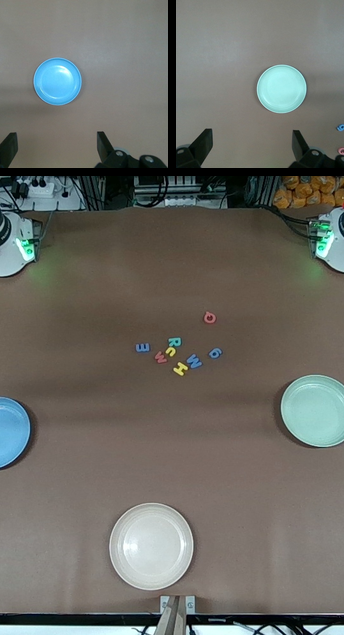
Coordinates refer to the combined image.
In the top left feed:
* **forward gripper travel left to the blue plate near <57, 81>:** 17 in
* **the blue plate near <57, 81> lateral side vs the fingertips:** left
